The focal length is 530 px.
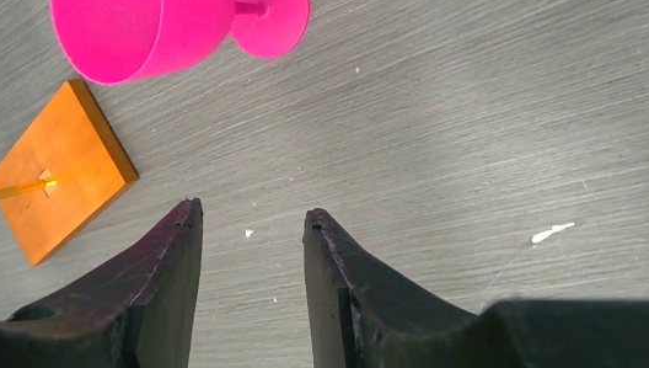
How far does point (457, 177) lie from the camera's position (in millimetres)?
371

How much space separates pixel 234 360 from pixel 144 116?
24.5 cm

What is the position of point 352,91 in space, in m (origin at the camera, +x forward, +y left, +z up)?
(0.386, -0.019, 0.067)

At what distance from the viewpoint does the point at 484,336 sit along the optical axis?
3.9 centimetres

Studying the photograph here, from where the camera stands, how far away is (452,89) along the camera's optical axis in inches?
14.05

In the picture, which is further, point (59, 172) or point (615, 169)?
point (59, 172)

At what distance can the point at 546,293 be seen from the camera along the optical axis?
365 millimetres

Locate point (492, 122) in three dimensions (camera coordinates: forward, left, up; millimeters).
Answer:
(352, -106, 40)

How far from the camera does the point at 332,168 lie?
0.409m

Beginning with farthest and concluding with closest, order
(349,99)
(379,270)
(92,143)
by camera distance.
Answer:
(92,143) → (349,99) → (379,270)

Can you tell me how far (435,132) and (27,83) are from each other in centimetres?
44.3

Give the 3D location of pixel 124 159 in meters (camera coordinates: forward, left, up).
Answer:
(0.495, 0.193, 0.024)

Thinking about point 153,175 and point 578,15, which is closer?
point 578,15

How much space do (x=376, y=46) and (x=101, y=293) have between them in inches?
12.56

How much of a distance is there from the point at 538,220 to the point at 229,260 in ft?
0.840

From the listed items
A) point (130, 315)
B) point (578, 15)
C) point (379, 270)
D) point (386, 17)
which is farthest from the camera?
point (386, 17)

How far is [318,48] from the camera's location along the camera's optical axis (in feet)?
1.276

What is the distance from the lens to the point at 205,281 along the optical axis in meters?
0.497

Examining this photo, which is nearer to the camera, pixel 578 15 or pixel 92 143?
pixel 578 15

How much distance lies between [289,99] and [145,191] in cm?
18.9

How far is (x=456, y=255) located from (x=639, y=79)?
0.154 metres

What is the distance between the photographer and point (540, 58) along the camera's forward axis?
0.331 m

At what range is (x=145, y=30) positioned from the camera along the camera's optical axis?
302 millimetres
